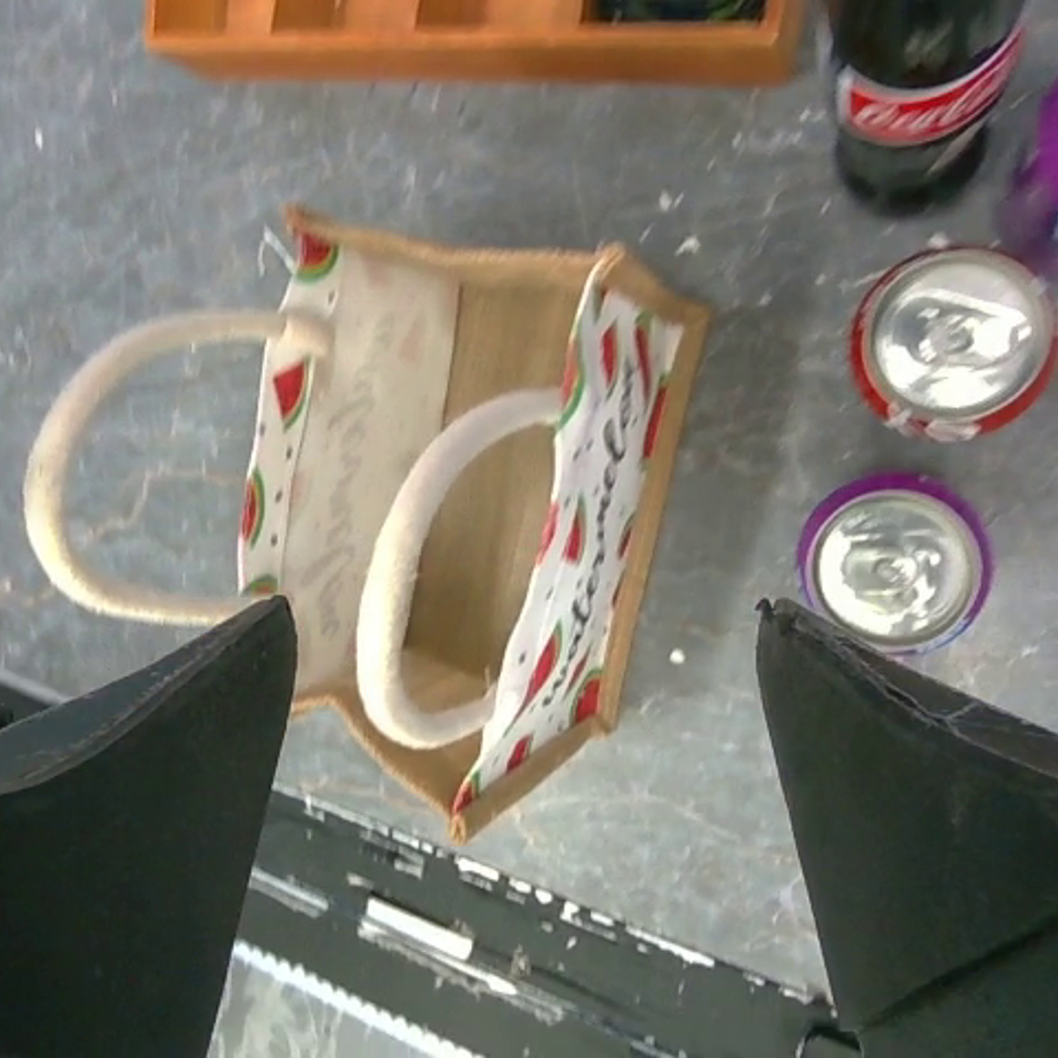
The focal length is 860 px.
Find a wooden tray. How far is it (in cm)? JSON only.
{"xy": [221, 38], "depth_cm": 45.0}
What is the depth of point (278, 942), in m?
0.55
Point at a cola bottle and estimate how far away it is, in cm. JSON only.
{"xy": [918, 71], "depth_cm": 23.9}
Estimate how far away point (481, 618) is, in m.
0.47
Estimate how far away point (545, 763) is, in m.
0.38
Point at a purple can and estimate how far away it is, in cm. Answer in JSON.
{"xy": [893, 549], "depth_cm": 28.7}
